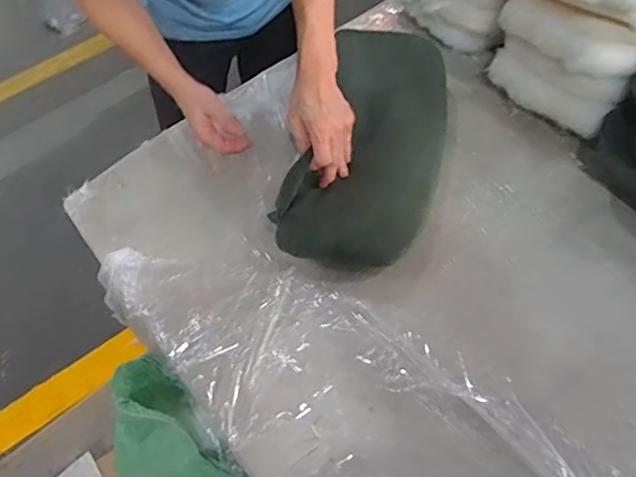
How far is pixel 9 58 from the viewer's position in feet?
7.757

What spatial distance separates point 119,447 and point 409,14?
0.890 m

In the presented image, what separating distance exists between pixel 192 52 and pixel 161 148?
1.577ft

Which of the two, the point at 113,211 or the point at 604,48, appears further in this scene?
the point at 113,211

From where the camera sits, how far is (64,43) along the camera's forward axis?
2380 mm

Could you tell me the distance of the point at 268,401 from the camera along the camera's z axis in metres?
0.735

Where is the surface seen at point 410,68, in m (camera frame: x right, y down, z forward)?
(0.150, -0.275, 0.937)

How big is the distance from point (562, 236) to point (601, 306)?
0.112 m

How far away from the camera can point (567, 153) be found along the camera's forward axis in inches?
36.50

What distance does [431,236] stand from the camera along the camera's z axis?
84.9 cm

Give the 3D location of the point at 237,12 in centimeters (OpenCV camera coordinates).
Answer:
(-15.1, -42.0, 108.2)

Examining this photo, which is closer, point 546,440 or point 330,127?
point 546,440

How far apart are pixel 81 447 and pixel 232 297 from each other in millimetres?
918

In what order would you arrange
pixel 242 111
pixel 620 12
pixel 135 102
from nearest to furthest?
pixel 620 12
pixel 242 111
pixel 135 102

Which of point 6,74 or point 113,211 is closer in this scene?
point 113,211

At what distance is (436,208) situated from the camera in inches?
34.30

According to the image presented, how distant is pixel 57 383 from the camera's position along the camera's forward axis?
5.185ft

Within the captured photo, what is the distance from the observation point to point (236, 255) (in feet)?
2.819

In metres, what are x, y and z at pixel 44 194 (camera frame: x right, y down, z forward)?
(-0.954, -0.153, 2.025)

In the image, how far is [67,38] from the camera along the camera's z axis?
7.813ft

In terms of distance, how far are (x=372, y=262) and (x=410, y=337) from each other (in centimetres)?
12.1

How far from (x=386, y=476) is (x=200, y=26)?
2.826 feet

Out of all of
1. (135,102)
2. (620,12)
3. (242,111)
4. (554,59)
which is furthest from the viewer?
(135,102)
